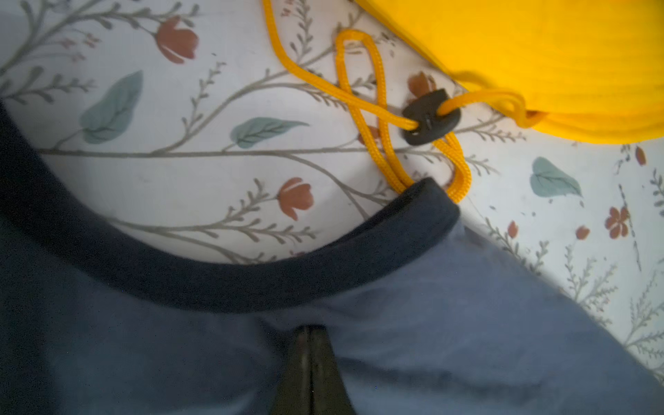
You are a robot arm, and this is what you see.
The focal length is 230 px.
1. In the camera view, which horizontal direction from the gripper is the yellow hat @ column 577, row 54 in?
Right.
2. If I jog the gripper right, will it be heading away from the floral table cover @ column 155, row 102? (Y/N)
Y.
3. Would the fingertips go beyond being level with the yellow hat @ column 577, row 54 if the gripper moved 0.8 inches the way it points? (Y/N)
N.
